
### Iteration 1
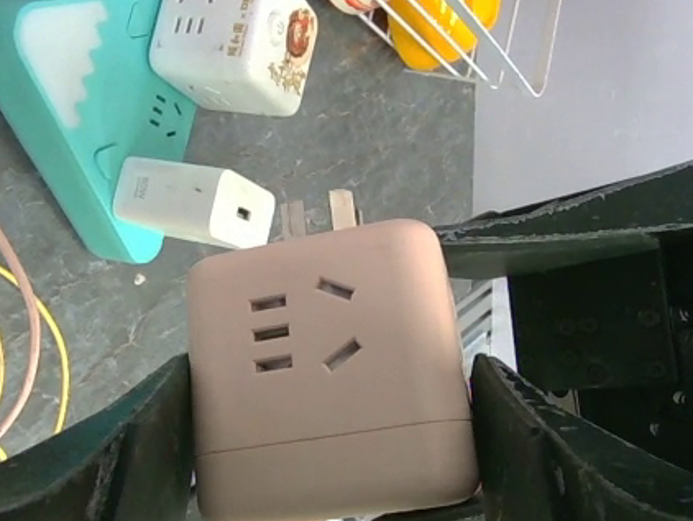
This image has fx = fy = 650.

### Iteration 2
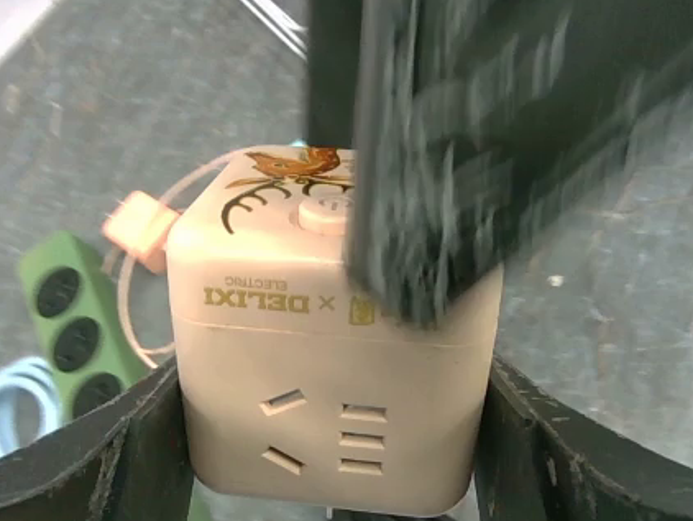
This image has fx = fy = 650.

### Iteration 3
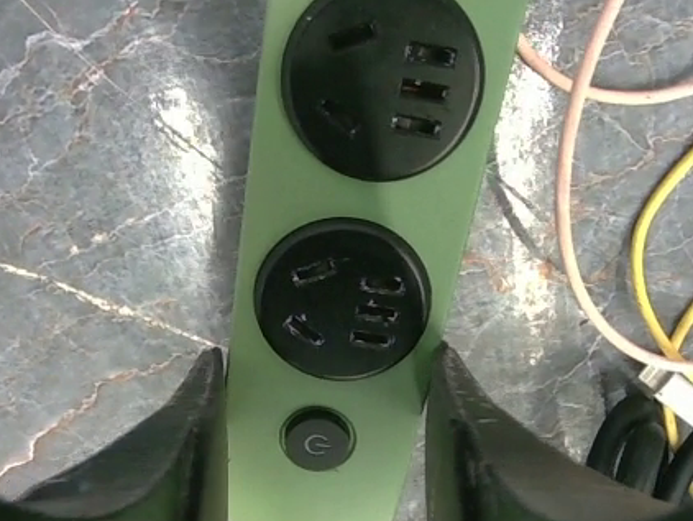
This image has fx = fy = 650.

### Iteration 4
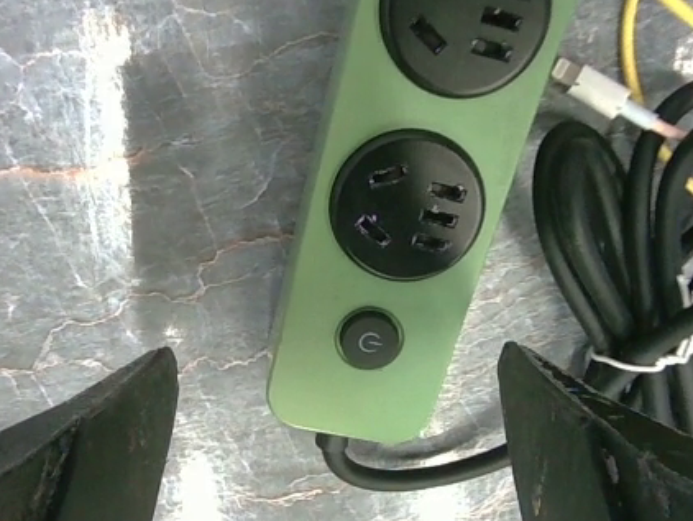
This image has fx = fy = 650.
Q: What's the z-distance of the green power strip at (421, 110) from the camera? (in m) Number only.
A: 0.146
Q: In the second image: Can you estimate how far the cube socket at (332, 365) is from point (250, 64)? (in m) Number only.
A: 0.465
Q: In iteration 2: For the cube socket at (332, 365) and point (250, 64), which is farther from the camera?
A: point (250, 64)
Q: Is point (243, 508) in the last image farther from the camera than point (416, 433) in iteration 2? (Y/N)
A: Y
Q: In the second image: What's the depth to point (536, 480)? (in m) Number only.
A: 0.095
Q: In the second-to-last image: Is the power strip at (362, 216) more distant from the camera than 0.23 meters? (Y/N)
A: N
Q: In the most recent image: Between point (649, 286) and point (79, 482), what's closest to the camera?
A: point (79, 482)
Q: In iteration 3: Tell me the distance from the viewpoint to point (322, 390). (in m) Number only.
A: 0.140
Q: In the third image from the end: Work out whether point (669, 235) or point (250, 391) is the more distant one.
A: point (669, 235)
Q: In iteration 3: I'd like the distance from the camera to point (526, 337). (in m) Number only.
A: 0.175
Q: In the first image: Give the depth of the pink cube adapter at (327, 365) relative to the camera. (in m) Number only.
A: 0.126
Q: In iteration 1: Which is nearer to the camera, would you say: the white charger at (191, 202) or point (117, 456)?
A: point (117, 456)
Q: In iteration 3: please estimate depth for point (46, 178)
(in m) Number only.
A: 0.151
